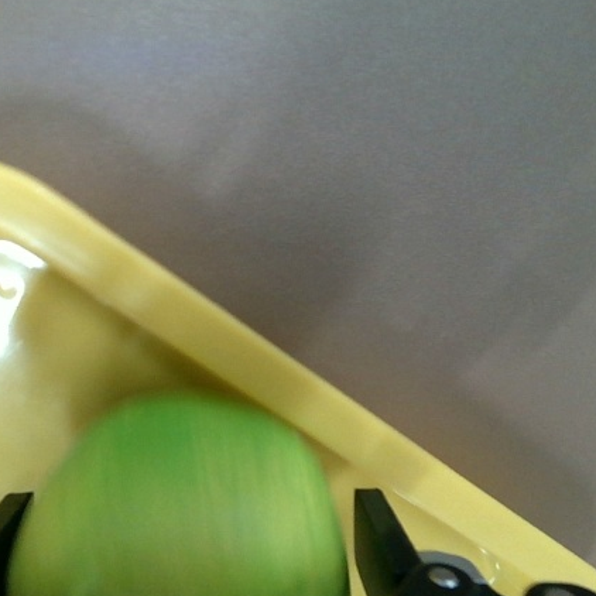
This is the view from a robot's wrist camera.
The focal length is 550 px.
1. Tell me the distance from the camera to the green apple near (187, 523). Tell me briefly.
The camera is 0.104 meters from the green apple near (187, 523).
